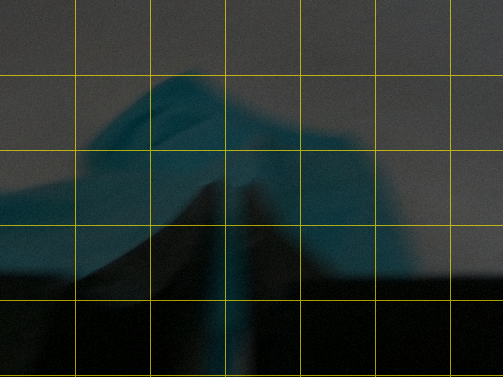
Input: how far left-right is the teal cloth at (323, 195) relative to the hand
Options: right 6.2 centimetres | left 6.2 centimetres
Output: right 6.2 centimetres
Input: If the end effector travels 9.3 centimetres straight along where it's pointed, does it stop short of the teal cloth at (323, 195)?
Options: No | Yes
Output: Yes
